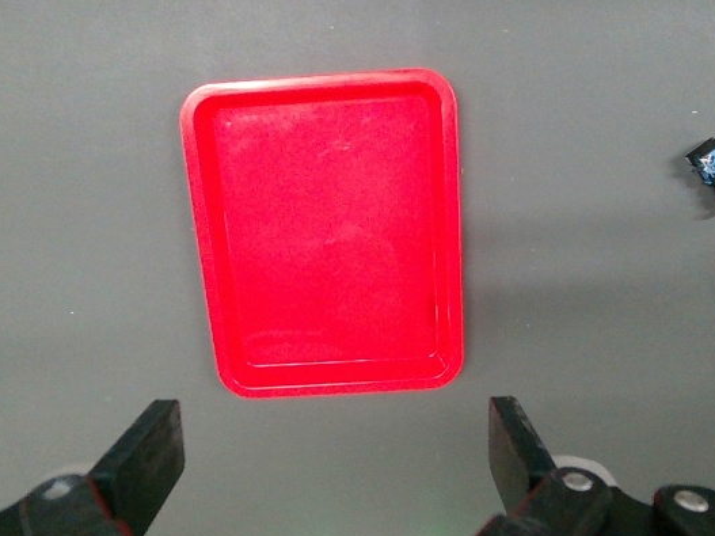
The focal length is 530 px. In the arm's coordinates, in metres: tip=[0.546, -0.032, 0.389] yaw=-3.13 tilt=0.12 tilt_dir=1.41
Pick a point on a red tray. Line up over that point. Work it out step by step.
Red tray: at (326, 228)
Going straight down, the gripper lands at: (368, 215)
Gap right in the picture: about -0.044 m
Gap up in the picture: about -0.013 m
Picture right, in the arm's axes = (cos(yaw), sin(yaw)) = (cos(-3.13), sin(-3.13)) = (-1.000, -0.012)
Picture up, in the arm's axes = (-sin(yaw), cos(yaw)) = (0.012, -1.000)
Move = gap right * picture right + gap up * picture up = -0.044 * (-1.000, -0.012) + (-0.013) * (0.012, -1.000) = (0.044, 0.014) m
Goal = tip + move = (0.546, -0.032) + (0.044, 0.014) = (0.590, -0.018) m
Length of the move = sqrt(0.044^2 + 0.014^2) = 0.046 m
Lined up before the move (within 0.02 m)? 0.046 >= 0.02, so no
